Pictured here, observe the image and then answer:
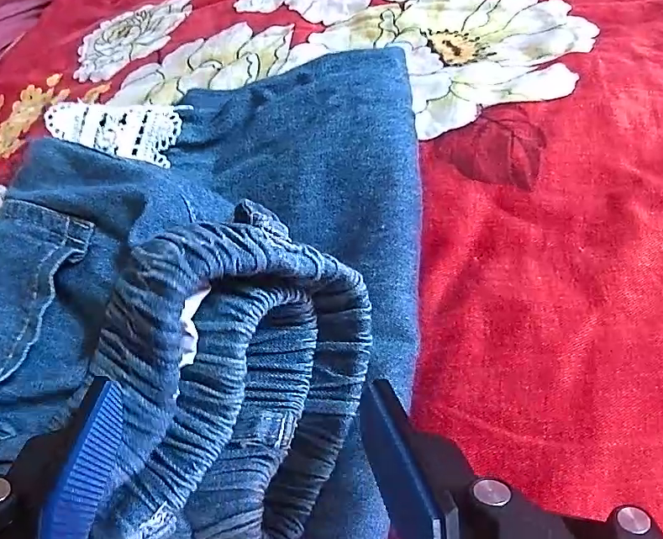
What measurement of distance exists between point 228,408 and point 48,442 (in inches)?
1.78

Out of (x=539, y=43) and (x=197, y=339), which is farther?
(x=539, y=43)

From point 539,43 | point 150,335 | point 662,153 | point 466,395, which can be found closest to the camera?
point 150,335

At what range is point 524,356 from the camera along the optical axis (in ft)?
0.456

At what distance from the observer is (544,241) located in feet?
0.523

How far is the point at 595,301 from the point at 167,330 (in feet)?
0.396

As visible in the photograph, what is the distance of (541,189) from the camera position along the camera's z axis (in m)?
0.168

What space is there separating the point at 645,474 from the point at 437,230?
102 mm

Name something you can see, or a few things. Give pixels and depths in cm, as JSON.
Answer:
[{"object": "elastic waistband", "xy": [245, 313], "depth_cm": 12.2}]

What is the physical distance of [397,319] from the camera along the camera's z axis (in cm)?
14.6

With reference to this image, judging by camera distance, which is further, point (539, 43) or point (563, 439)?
point (539, 43)

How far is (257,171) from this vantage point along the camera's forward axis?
0.587 ft

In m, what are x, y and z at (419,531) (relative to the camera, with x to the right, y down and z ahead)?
(0.016, 0.044, 0.079)

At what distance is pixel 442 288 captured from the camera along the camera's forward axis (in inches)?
6.33

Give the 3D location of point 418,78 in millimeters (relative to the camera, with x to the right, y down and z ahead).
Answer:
(43, -87, 225)

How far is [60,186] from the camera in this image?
0.170m

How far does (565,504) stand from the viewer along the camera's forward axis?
112 millimetres
